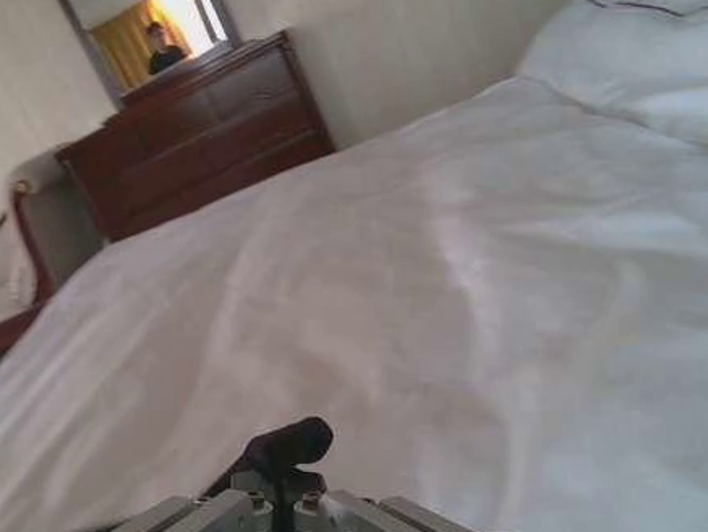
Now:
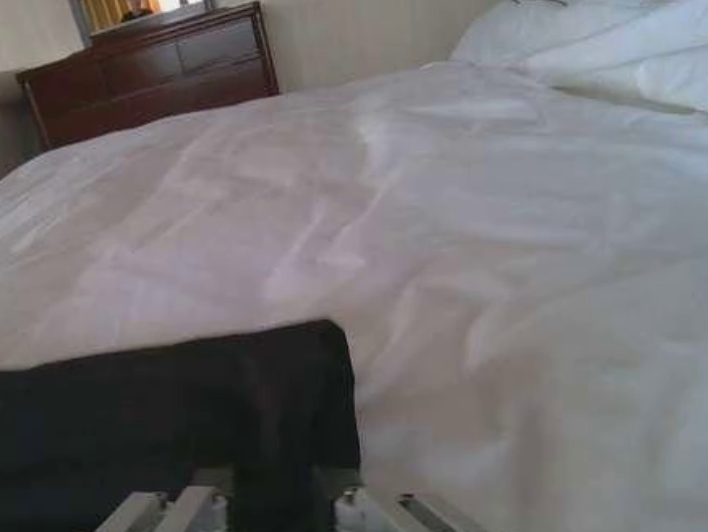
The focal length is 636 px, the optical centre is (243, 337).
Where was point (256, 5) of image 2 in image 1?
[284, 35]
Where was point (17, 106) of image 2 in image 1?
[61, 185]
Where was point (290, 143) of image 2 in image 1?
[360, 279]
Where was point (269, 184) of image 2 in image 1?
[347, 381]
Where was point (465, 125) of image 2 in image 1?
[610, 271]
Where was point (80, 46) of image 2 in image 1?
[112, 110]
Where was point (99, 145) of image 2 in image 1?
[140, 249]
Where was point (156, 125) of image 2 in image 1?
[197, 217]
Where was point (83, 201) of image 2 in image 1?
[121, 395]
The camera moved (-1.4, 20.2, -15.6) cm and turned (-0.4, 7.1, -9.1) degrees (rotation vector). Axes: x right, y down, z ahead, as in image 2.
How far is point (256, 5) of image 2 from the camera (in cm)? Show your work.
Same point in image 1: (284, 35)
Lens distortion: small
With the camera's turn undone = (284, 35) rotated by (0.4, -7.1, 9.1) degrees = (253, 35)
Shift in y = 35 − 5 = 30 px
Pixels from centre = 35 − 337 = -302 px
Depth = (focal length × move down − pixels from centre × move ahead) ÷ shift = (636 × 20.2 − (-302) × (-15.6)) ÷ 30 = (12847.2 − 4711.2) ÷ 30 = 8136 ÷ 30 = 271.2 cm
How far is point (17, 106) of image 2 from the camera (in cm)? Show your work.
Same point in image 1: (61, 185)
Lens distortion: small
With the camera's turn undone = (61, 185) rotated by (0.4, -7.1, 9.1) degrees = (1, 139)
Shift in y = 139 − 106 = 33 px
Pixels from centre = 139 − 337 = -198 px
Depth = (focal length × move down − pixels from centre × move ahead) ÷ shift = (636 × 20.2 − (-198) × (-15.6)) ÷ 33 = (12847.2 − 3088.8) ÷ 33 = 9758.4 ÷ 33 = 295.7 cm
